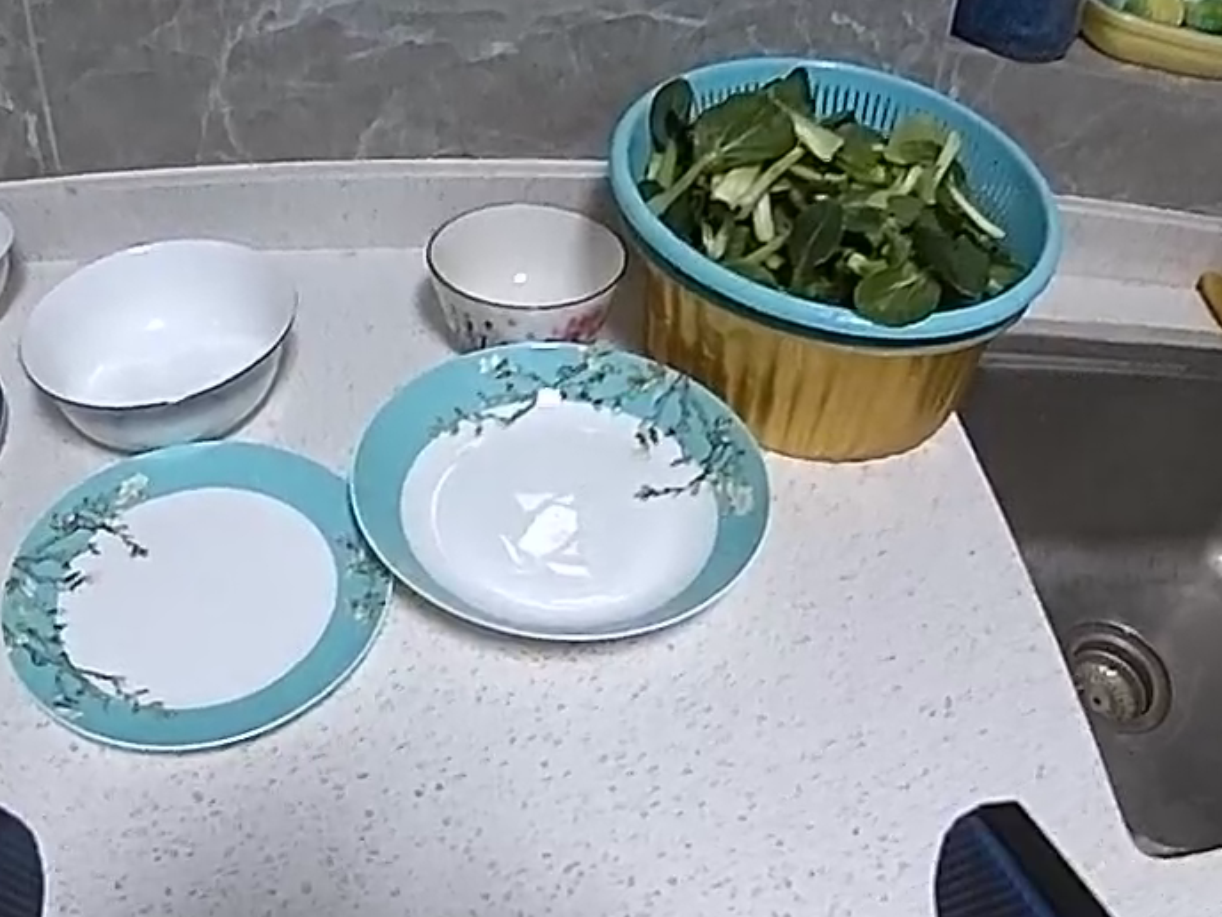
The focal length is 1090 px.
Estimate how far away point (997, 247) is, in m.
0.720
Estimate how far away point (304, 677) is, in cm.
62.7
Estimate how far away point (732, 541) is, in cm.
68.8
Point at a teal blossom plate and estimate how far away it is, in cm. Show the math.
Pixel: (190, 596)
Edges: (19, 677), (353, 522)
Apparent size = √((353 - 19)² + (677 - 522)²) = 368 px
Real size ≈ 23.6 cm
Depth = focal length · real size / apparent size = 1090 · 23.6 / 368 = 69.9 cm
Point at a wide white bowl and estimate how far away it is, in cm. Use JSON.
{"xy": [160, 347], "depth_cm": 82.5}
